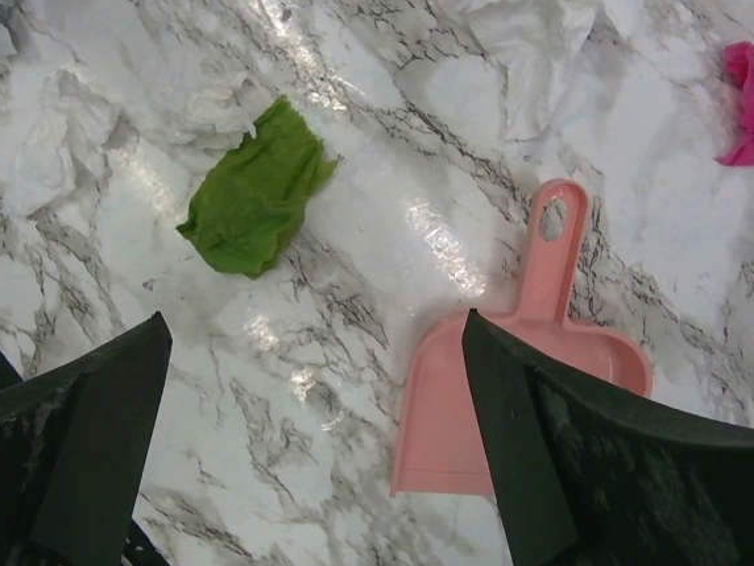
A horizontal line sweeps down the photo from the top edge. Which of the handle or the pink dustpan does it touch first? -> the handle
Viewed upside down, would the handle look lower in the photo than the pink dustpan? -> yes
